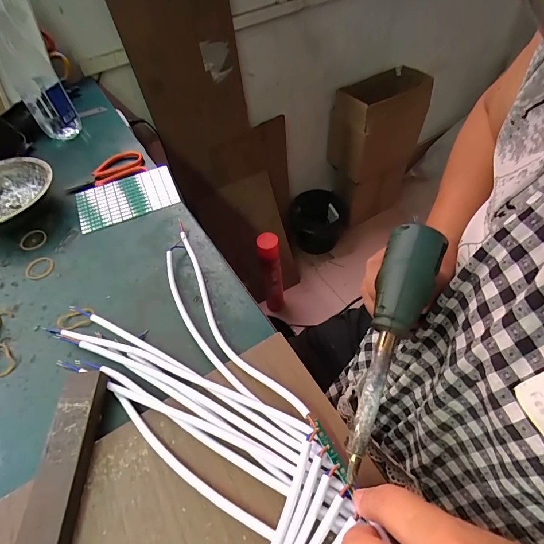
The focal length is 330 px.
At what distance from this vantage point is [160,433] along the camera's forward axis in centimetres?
26.5

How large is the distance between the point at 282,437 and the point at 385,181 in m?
1.057

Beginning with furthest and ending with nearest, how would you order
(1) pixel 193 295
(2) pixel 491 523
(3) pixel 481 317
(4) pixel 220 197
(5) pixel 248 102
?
(4) pixel 220 197 > (5) pixel 248 102 > (1) pixel 193 295 > (2) pixel 491 523 > (3) pixel 481 317

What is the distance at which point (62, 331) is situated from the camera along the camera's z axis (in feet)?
1.064

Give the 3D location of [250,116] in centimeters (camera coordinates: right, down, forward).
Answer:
(-5.4, -39.0, 82.8)

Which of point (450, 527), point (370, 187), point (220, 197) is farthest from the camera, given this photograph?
point (370, 187)

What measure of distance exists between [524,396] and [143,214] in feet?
1.372

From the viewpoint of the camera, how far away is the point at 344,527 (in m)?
0.210

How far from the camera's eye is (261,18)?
0.578 m

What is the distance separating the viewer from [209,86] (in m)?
0.690

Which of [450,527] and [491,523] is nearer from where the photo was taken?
[450,527]

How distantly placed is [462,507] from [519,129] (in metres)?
0.284

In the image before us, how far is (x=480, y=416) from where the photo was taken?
222mm

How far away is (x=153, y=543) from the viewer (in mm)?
224

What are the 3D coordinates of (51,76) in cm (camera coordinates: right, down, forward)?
(-32.6, -28.9, 48.7)

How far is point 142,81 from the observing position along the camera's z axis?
2.098ft

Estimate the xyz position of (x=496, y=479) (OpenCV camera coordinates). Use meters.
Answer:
(0.151, 0.140, 0.222)

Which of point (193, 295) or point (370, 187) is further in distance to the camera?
point (370, 187)

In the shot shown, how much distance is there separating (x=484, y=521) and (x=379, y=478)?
0.291 feet

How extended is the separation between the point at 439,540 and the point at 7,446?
32.2cm

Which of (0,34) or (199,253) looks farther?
(0,34)

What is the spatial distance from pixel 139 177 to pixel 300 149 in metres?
0.631

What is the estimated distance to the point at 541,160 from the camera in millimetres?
198
